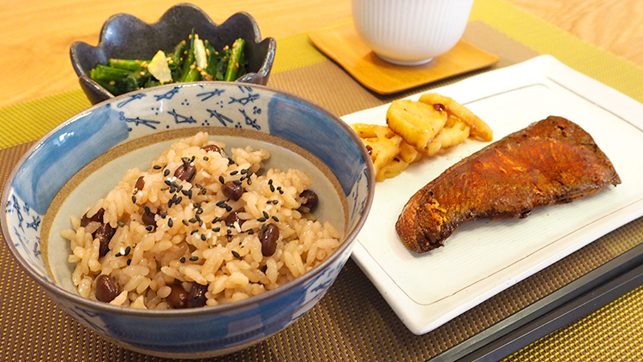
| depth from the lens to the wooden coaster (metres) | 0.374 |
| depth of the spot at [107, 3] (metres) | 0.474 |
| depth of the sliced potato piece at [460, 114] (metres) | 0.307 |
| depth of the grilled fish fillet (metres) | 0.265 |
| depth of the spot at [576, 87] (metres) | 0.347 |
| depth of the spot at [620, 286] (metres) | 0.245 |
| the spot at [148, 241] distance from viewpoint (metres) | 0.204 |
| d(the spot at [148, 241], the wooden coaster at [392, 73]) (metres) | 0.217 |
